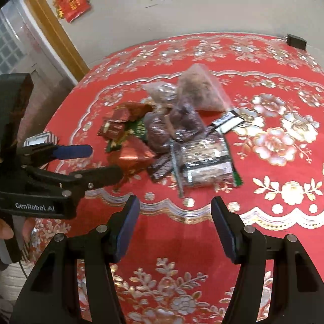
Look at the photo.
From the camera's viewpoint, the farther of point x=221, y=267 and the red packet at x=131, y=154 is the red packet at x=131, y=154.
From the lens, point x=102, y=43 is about 0.524 m away.
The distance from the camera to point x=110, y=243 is 0.071 m.
